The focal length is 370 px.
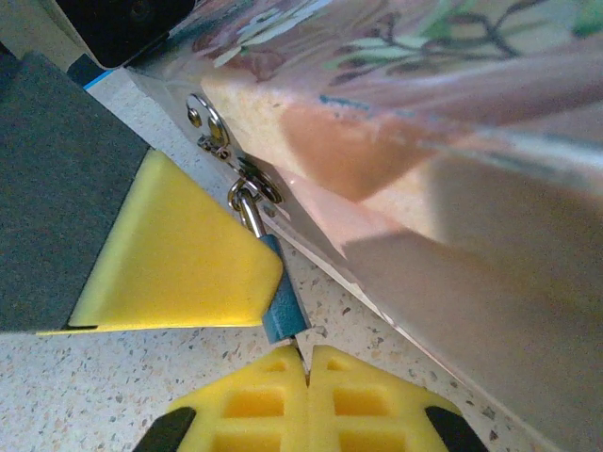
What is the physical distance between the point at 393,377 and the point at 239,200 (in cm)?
6.3

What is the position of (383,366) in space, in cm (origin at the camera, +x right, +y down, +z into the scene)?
(2.7, 4.6, 12.2)

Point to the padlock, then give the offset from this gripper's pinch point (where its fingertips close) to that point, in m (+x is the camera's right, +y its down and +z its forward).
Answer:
[280, 308], offset (-0.007, -0.016, -0.005)

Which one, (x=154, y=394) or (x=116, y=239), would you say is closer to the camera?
(x=116, y=239)

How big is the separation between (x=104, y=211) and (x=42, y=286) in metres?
0.016

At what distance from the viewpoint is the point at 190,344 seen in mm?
161

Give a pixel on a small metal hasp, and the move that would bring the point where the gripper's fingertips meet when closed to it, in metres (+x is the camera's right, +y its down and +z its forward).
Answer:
(215, 127), offset (-0.025, -0.062, 0.005)

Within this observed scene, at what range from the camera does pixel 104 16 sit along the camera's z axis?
111 mm

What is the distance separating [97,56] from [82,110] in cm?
6.7

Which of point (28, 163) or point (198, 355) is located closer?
point (28, 163)

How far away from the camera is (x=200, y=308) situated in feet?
0.244

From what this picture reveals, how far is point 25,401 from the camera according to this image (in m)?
0.179

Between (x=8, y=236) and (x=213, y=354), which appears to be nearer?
(x=8, y=236)

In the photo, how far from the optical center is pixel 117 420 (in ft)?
0.495

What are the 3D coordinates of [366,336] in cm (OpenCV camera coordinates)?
(2.3, 3.8, 13.1)

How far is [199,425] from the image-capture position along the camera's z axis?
5.9 cm

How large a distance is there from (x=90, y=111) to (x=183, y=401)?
0.056 m

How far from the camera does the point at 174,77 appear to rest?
0.335ft

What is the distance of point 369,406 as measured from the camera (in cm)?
7.3
